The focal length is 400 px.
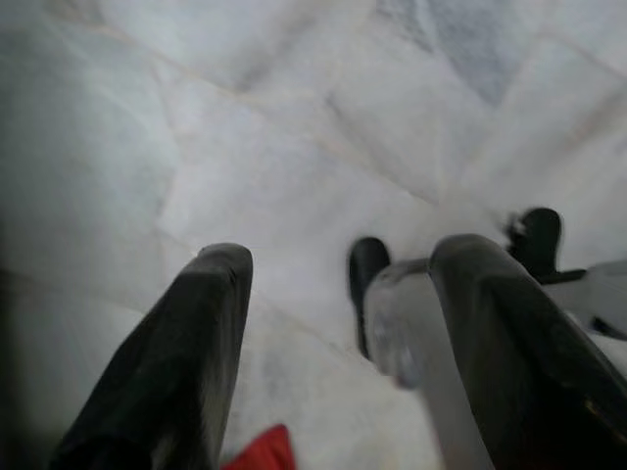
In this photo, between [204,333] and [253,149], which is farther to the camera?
[253,149]

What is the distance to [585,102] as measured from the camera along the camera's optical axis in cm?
61.2

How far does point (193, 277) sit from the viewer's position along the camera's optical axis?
76mm

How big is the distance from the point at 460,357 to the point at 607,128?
70.3 centimetres

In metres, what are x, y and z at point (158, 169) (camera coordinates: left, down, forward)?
(0.252, -0.098, 0.630)

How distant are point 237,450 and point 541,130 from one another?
694 millimetres

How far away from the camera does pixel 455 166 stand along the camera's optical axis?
62.0 centimetres

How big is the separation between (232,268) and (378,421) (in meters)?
0.66

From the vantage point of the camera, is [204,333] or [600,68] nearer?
[204,333]

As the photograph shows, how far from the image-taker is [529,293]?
6.9 centimetres

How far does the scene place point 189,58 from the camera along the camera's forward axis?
0.62 m

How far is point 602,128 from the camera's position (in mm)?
616

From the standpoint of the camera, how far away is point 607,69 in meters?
0.61

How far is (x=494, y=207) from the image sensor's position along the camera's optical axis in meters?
0.62

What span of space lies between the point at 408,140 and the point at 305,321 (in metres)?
0.33

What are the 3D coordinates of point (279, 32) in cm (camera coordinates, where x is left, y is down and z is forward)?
(5.7, -30.5, 60.9)

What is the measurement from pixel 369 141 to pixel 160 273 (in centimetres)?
39.7

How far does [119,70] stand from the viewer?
623mm

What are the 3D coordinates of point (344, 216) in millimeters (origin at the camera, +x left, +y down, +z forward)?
(-43, -23, 630)

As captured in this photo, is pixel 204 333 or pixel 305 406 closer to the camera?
pixel 204 333

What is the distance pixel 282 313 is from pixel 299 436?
21.2 cm
